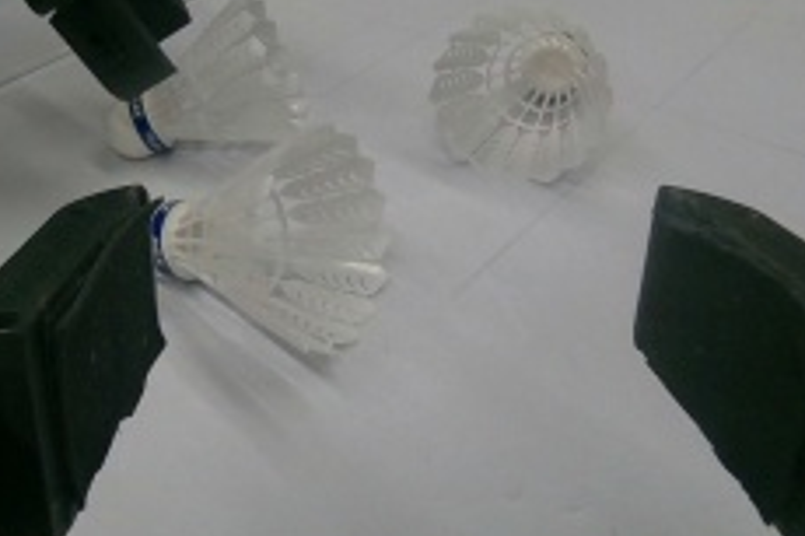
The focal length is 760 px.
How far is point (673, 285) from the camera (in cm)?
9.3
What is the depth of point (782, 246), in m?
0.083
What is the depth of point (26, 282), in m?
0.073
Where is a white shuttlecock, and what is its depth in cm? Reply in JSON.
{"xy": [523, 92], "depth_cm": 26.5}
